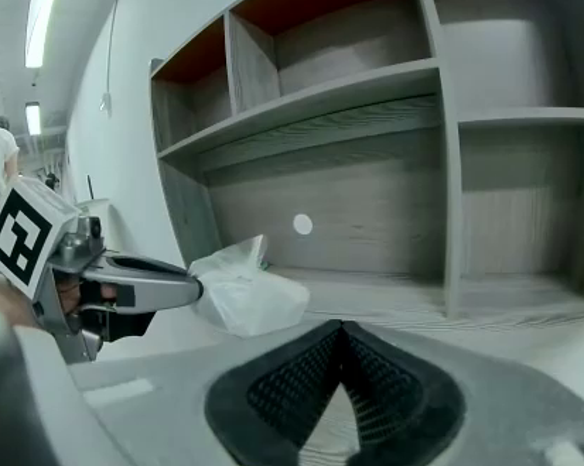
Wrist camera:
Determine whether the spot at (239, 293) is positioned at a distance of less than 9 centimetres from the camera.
No
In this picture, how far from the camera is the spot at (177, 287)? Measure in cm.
18.8 centimetres
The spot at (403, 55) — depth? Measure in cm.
25.5 centimetres
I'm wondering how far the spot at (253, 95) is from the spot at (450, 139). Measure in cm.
33.1 centimetres
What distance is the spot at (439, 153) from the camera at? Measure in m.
0.278 metres
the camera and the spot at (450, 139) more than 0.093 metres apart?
Yes
